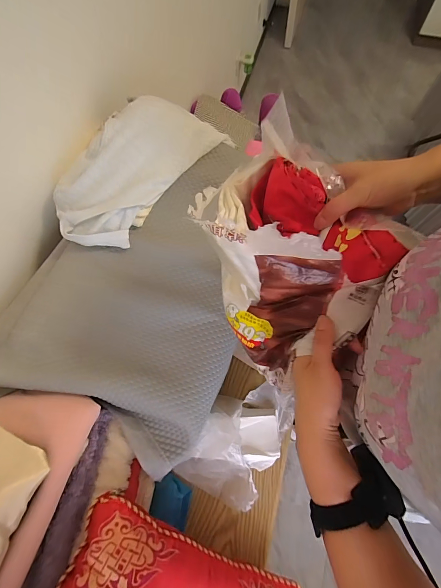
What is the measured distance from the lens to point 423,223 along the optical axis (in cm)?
38.0

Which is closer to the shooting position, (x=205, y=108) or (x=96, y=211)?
(x=96, y=211)

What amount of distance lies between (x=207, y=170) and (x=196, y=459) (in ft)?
1.84

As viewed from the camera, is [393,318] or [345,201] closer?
[393,318]

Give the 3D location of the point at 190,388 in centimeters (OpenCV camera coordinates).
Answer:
(-5.0, 15.9, 53.0)

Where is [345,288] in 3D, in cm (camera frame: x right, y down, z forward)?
(13.1, -0.6, 32.9)

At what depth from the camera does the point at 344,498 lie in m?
0.30

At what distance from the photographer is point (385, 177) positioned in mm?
322

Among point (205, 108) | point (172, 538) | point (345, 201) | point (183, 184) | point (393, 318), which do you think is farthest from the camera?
point (205, 108)

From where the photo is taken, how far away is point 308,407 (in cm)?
32.3

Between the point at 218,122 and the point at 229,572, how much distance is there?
1.40 m

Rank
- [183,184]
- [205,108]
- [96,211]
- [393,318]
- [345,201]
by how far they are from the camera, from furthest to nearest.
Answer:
[205,108] > [183,184] > [96,211] > [345,201] > [393,318]

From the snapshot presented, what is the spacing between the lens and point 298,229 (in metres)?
0.37

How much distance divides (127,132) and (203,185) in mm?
168

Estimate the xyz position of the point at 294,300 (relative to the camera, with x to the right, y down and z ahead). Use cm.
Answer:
(8.4, 0.8, 35.6)

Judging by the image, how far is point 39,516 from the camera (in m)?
0.44

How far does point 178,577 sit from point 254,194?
0.53 meters

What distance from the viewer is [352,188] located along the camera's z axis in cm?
33.2

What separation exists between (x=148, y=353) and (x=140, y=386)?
2.29 inches

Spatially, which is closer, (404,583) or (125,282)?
(404,583)

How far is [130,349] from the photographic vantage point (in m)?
0.54

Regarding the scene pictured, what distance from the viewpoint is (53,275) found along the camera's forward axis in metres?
0.57

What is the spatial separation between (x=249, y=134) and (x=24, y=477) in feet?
4.66
